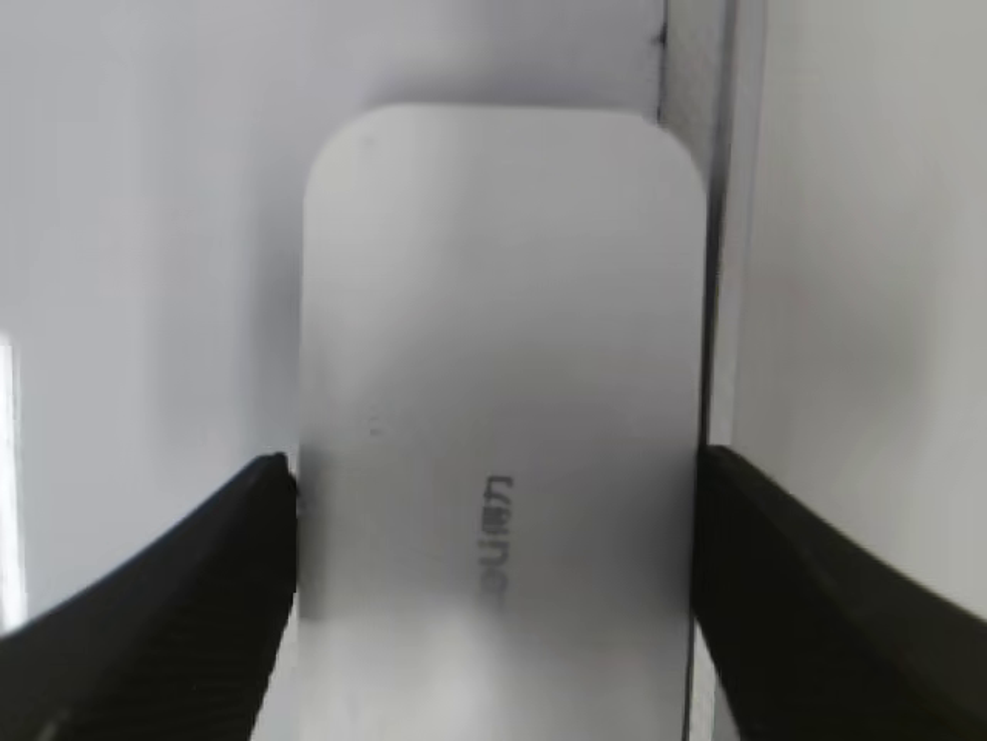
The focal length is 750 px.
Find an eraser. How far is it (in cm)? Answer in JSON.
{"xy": [500, 355], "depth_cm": 10.8}
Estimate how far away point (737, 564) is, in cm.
10.0
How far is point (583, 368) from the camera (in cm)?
10.8
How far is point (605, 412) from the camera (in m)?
0.109
